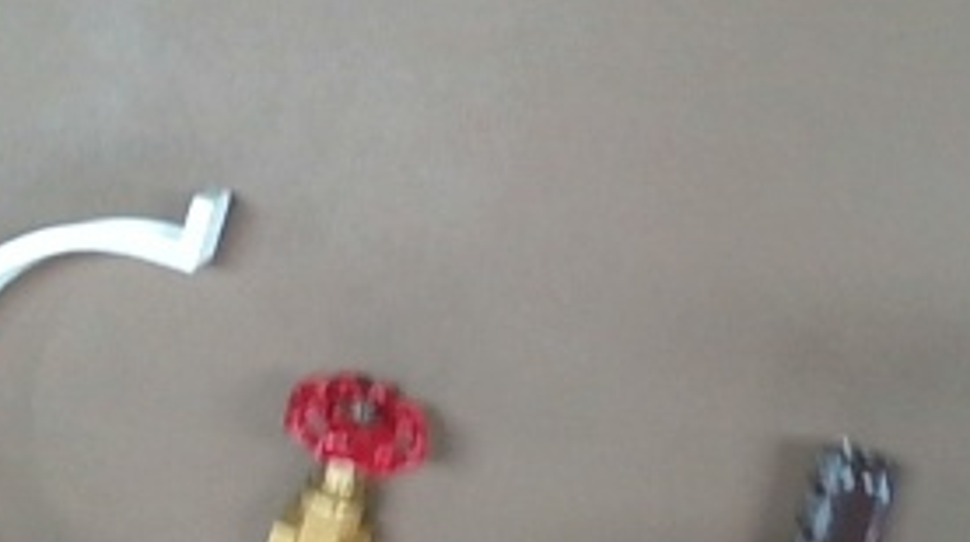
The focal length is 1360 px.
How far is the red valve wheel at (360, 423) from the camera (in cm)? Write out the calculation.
Physical size: about 5.0 cm
Edges: (288, 401), (425, 443)
Apparent size = sqrt((425 - 288)^2 + (443 - 401)^2) = 143 px
Depth = focal length * physical size / apparent size = 1360 * 5.0 / 143 = 47.6 cm
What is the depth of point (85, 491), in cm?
51.7
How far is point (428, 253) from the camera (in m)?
0.49
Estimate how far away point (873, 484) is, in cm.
47.7
